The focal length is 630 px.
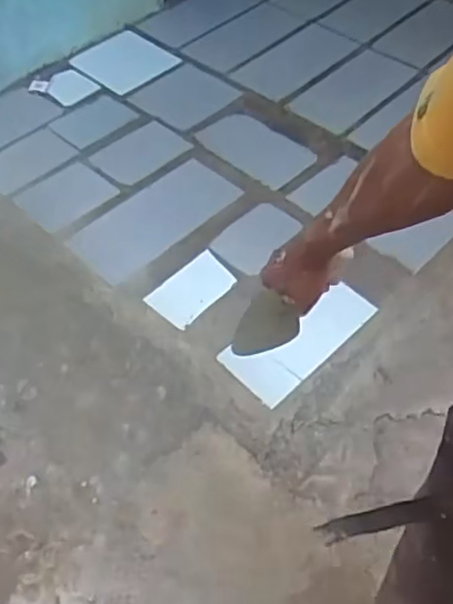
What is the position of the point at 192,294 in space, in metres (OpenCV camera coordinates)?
(-0.093, -0.022, 1.719)

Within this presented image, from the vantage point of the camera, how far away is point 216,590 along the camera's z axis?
1.420 m

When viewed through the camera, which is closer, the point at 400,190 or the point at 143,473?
the point at 400,190

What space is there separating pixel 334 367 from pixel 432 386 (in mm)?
274

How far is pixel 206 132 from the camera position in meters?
2.311

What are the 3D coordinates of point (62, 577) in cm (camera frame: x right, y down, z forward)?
(-37.1, 62.2, 143.3)

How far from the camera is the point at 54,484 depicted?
1.588m

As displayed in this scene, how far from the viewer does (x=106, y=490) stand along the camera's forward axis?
155.0cm

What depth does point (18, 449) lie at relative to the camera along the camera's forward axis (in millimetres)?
1643

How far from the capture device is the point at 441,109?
40.1cm

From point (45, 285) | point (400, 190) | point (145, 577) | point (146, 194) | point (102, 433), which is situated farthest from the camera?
point (146, 194)

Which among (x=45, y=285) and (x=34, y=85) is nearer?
(x=45, y=285)

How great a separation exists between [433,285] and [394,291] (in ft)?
0.420

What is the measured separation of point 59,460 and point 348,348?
0.807 metres

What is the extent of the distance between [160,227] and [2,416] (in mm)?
760

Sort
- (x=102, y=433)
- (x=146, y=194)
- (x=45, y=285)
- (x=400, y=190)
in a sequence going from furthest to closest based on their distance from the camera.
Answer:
1. (x=146, y=194)
2. (x=45, y=285)
3. (x=102, y=433)
4. (x=400, y=190)

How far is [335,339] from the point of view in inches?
68.30

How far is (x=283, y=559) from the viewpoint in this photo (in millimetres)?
1458

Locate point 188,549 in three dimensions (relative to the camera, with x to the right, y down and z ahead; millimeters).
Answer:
(-87, 560, 1448)

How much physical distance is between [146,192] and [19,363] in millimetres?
664

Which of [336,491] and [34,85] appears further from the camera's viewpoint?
[34,85]

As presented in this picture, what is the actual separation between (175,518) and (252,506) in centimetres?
18.2

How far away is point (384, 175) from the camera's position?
0.557m
